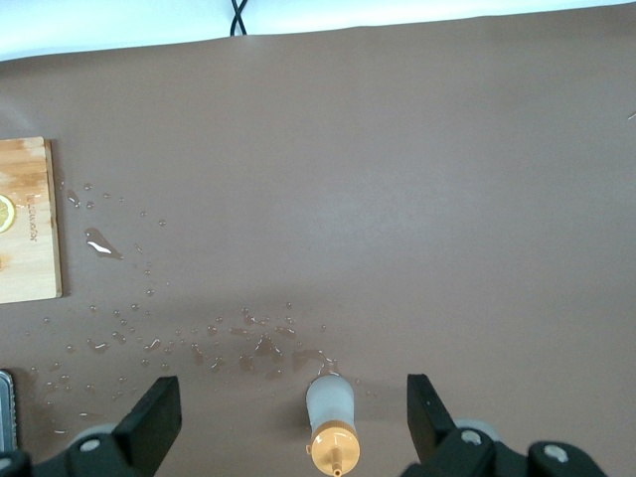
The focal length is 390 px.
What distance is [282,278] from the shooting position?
0.577m

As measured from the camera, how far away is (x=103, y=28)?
58.6 centimetres

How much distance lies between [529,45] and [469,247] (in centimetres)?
33.1

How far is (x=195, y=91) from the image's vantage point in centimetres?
58.6

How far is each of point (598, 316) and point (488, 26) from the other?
47.8 cm

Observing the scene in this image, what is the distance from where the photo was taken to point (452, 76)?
590mm

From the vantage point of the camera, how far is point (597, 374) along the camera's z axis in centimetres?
57.5

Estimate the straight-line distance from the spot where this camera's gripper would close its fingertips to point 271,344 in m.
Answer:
0.426

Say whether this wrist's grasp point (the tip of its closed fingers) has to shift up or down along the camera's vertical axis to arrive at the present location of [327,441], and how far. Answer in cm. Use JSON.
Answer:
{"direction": "down", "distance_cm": 15.8}

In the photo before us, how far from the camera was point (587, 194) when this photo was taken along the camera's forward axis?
585 mm

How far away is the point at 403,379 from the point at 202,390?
0.990 feet

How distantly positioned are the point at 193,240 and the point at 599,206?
2.042ft

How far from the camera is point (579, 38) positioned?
594mm

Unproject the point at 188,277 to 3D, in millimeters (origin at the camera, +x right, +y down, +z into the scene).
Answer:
(-198, 57, 576)

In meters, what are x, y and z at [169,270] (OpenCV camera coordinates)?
(-0.227, 0.046, 0.576)

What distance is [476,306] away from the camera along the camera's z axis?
57.8cm

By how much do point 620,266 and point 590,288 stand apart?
0.057m

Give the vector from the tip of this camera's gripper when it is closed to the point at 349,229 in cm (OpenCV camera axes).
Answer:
(5.4, -7.6, 41.7)

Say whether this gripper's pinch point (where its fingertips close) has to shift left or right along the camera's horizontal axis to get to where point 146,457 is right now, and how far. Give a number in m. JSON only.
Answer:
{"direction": "left", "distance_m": 0.044}

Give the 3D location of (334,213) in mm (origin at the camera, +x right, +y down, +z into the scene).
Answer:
(21, -41, 581)

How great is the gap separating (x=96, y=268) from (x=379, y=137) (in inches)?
18.53

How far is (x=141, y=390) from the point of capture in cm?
57.0
